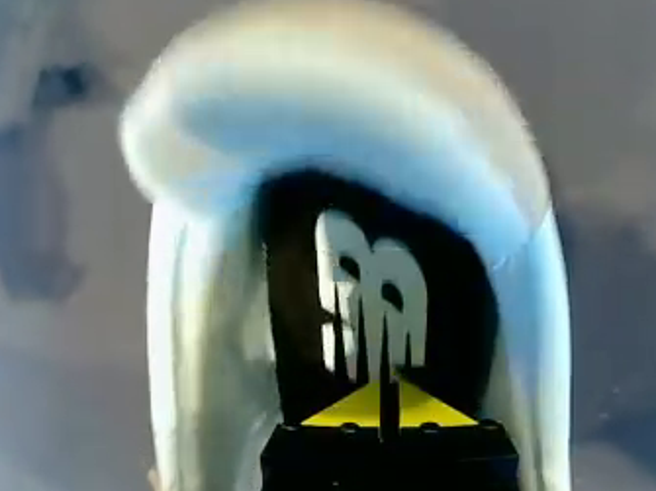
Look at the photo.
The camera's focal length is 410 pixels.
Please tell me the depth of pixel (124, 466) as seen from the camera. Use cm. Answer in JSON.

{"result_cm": 19.3}

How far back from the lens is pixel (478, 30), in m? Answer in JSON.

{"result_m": 0.135}

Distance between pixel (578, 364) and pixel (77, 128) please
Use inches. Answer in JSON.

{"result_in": 10.1}

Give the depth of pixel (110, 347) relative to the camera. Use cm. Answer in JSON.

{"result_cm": 18.4}

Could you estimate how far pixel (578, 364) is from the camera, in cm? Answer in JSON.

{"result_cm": 13.8}

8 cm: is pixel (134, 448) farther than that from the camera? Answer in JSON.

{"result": true}

